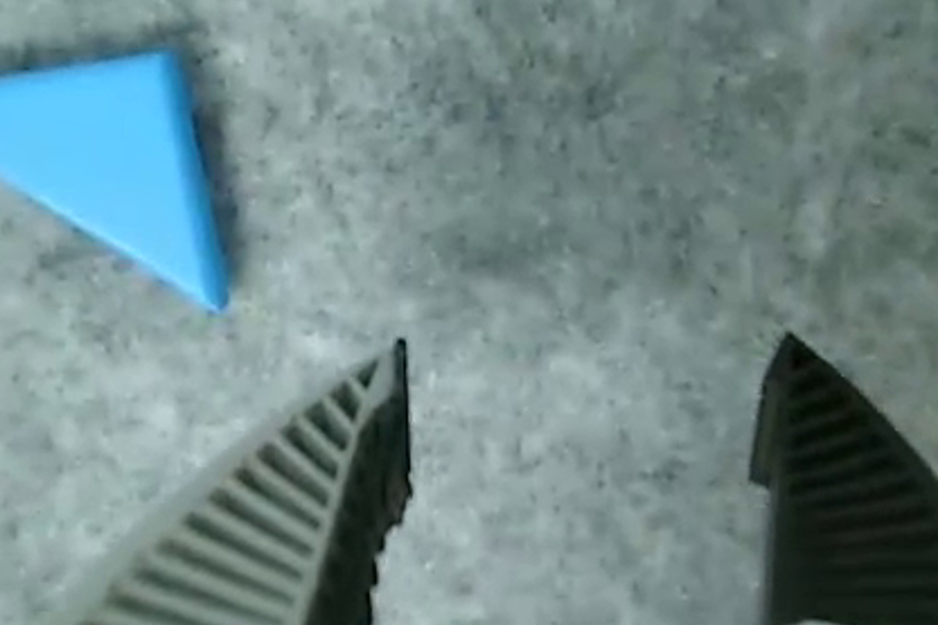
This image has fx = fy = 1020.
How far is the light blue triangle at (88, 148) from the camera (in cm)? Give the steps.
Actual span ≈ 2.3 cm
Edges: (52, 208), (147, 52)
Span in the image = sqrt((147 - 52)^2 + (208 - 52)^2) = 183 px
Distance from the camera = focal length * actual span / span in the image = 1020 * 2.3 / 183 = 12.8 cm
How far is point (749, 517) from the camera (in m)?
0.146
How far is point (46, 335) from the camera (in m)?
0.138
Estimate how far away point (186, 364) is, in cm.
13.8
